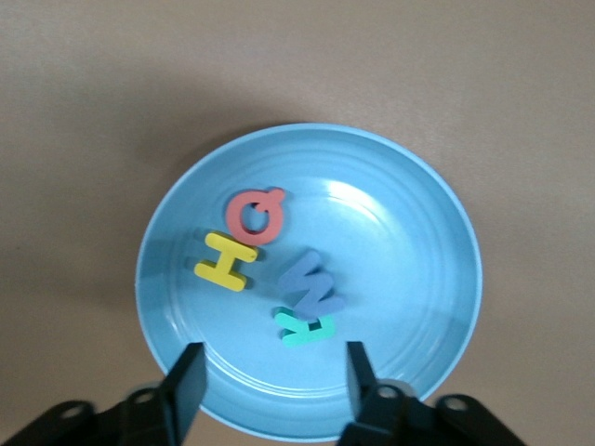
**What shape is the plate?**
Round

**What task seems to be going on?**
Handling letters on a plate

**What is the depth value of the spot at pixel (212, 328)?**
roughly 228 millimeters

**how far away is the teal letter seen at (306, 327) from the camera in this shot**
roughly 224 millimeters

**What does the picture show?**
Several colourful letter-shaped pieces lie on a blue plate on a tan surface, with black gripper fingers at the bottom edge.

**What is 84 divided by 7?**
12

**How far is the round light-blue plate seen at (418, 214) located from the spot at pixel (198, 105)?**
roughly 141 millimeters

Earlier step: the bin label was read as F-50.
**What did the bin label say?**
F-50

